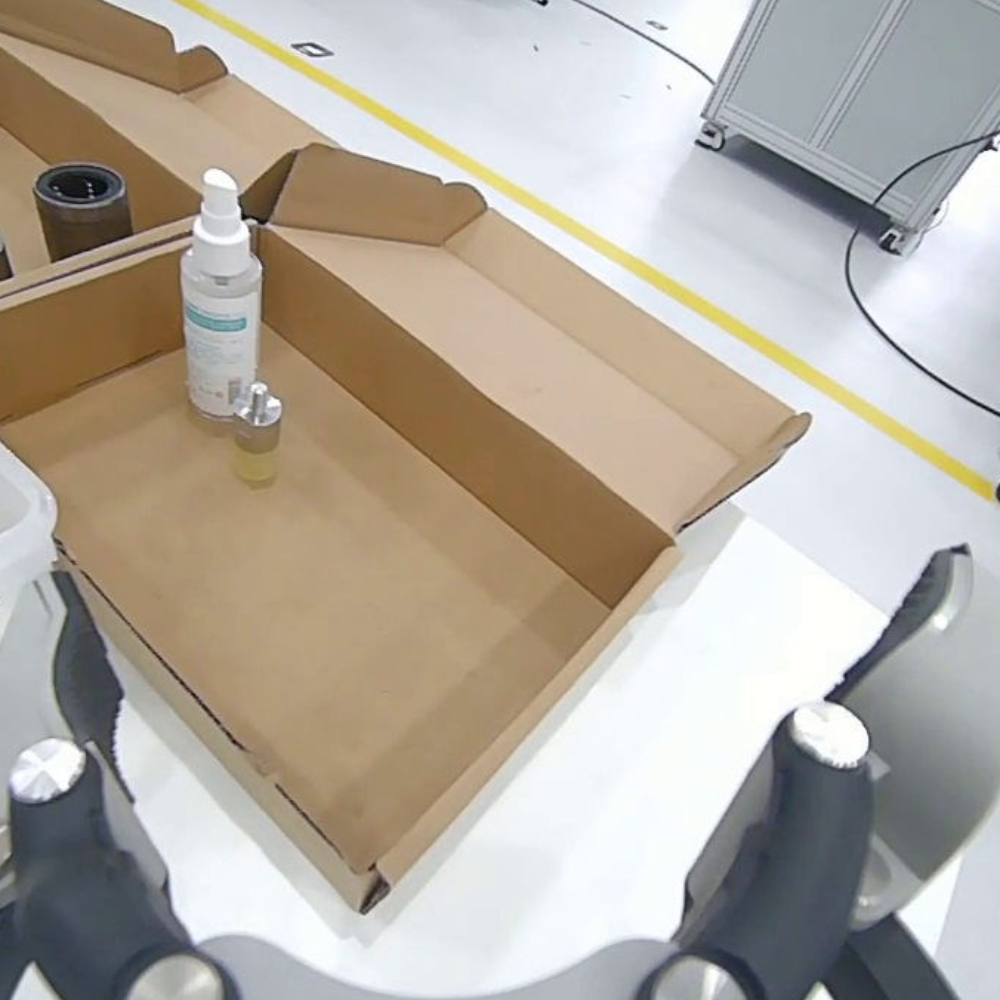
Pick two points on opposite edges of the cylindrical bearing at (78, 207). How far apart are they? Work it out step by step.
Physical span: about 5.1 cm
Endpoints: (40, 217), (126, 195)
Span in pixels = sqrt((126 - 40)^2 + (217 - 195)^2) = 89 px
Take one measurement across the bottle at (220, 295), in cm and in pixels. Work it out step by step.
Physical span: about 3.9 cm
Endpoints: (182, 295), (259, 295)
Span in pixels = 259 - 182 = 77 px
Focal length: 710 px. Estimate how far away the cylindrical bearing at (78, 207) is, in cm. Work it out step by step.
Depth = focal length * physical span / span in pixels = 710 * 5.1 / 89 = 40.7 cm
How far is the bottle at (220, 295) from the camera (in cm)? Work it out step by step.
Depth = focal length * physical span / span in pixels = 710 * 3.9 / 77 = 36.0 cm
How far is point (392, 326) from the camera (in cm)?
41.6
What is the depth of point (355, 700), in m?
0.340
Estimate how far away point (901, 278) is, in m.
2.401
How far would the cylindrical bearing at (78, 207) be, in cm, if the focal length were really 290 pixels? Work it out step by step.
Depth = focal length * physical span / span in pixels = 290 * 5.1 / 89 = 16.6 cm
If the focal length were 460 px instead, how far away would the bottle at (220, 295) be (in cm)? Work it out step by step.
Depth = focal length * physical span / span in pixels = 460 * 3.9 / 77 = 23.3 cm
